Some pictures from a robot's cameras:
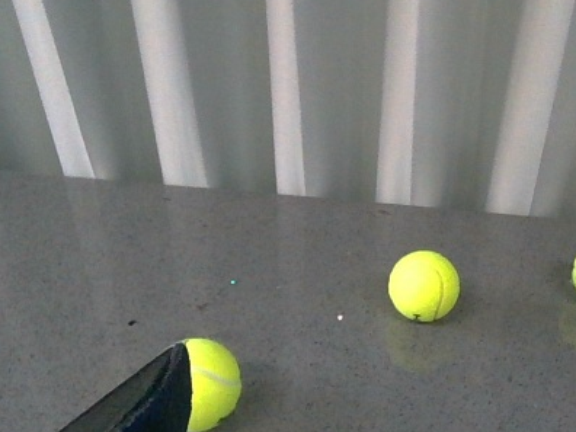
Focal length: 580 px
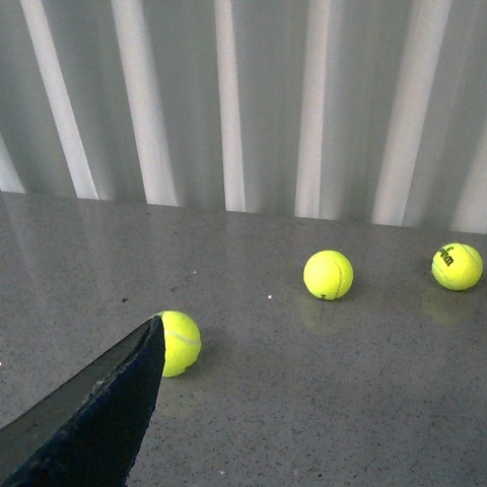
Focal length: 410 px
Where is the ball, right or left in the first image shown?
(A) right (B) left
(A) right
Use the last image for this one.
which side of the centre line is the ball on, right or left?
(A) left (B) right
(B) right
